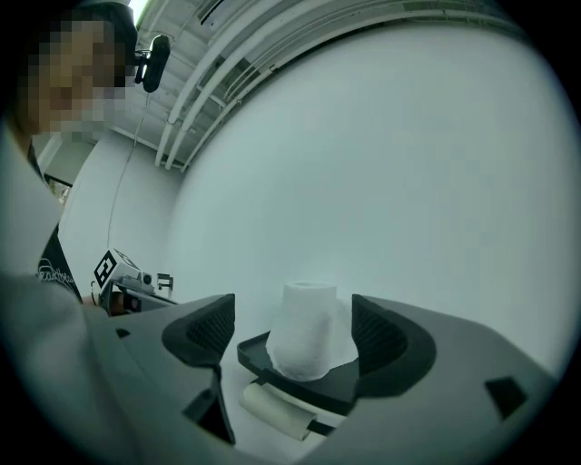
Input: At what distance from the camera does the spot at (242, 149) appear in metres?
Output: ~0.543 m.
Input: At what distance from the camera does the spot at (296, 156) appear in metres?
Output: ~0.314 m.
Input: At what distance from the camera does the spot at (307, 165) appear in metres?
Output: ~0.285 m.
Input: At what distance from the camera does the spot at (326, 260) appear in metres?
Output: ~0.207 m.
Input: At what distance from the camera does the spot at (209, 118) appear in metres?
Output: ~1.295 m.
